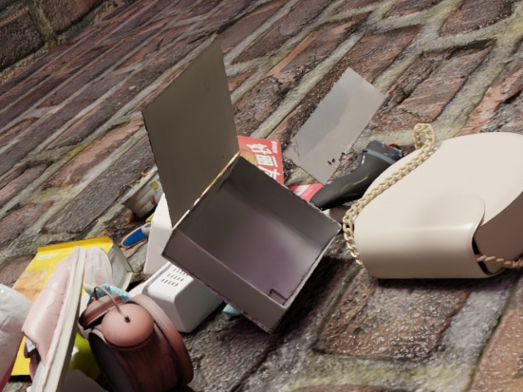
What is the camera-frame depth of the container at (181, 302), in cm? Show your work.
Edge pixels: (157, 270), (205, 320)
Real size across the view ≈ 8.8 cm
Size in the image = √((205 - 157)² + (320 - 270)²) = 69 px
Focal length ≈ 870 px
Distance = focal length · real size / size in the image = 870 · 8.8 / 69 = 111.0 cm
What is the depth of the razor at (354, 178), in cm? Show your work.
Edge pixels: (322, 210), (392, 143)
Real size across the view ≈ 12.8 cm
Size in the image = √((392 - 322)² + (210 - 143)²) = 97 px
Distance = focal length · real size / size in the image = 870 · 12.8 / 97 = 114.8 cm
